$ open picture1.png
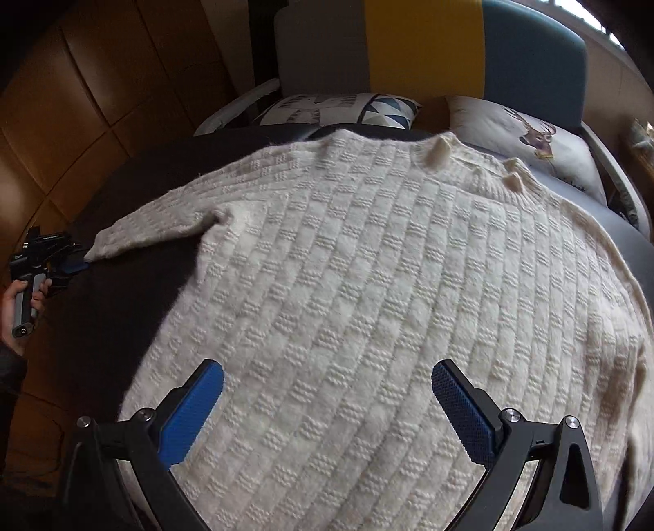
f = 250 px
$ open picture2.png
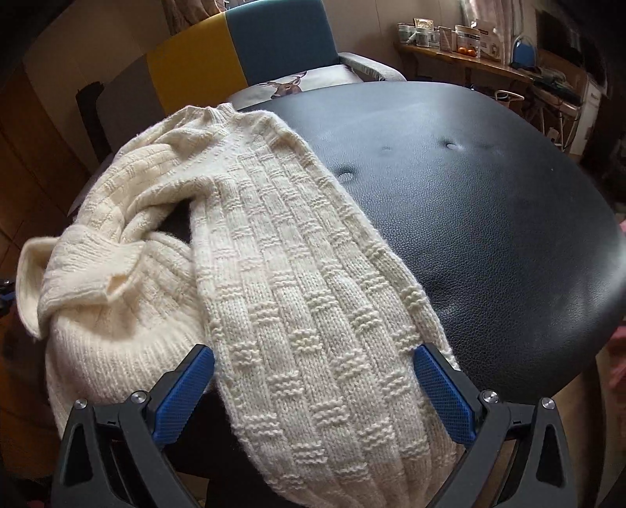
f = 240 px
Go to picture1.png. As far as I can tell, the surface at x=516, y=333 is 137 mm from the camera.
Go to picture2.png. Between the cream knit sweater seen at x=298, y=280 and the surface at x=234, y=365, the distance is 61 mm.
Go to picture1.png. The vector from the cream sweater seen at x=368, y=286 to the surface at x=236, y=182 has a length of 216 mm.
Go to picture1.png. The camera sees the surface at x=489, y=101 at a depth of 500 mm.
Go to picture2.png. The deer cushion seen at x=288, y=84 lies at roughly 612 mm from the camera.
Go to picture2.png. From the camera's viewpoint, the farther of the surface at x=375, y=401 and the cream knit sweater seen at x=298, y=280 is the cream knit sweater seen at x=298, y=280.
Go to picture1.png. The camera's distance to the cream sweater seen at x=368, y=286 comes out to 176 mm.
